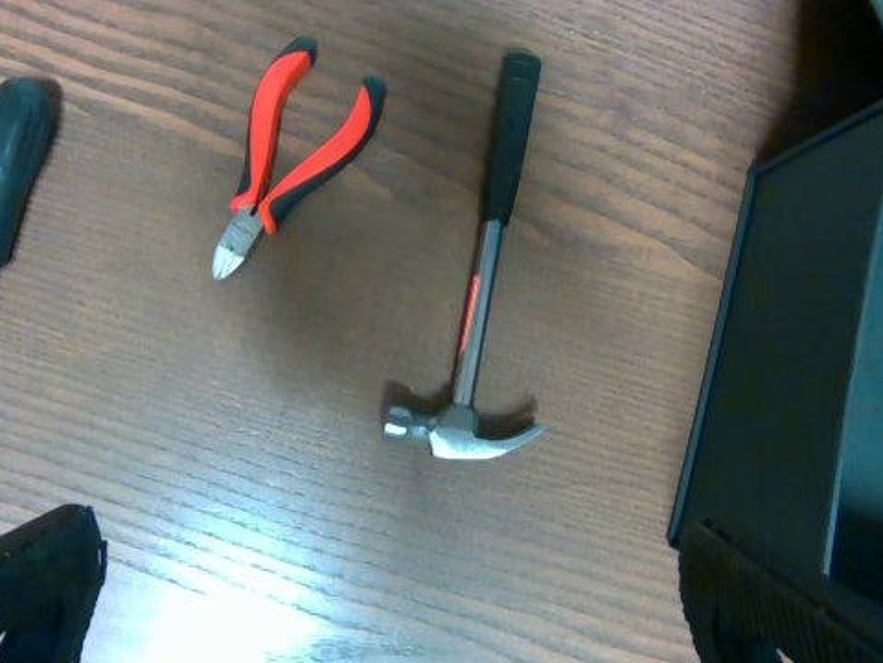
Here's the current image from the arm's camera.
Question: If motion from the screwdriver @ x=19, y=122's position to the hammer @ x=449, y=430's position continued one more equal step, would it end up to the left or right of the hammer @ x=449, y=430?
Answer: right

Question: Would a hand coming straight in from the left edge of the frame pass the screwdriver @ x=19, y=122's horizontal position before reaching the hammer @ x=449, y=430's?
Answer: yes

